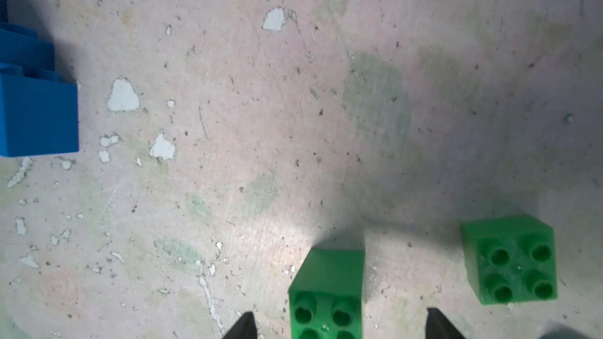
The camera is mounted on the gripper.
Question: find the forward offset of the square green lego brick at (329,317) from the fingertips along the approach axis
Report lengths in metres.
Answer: 0.009

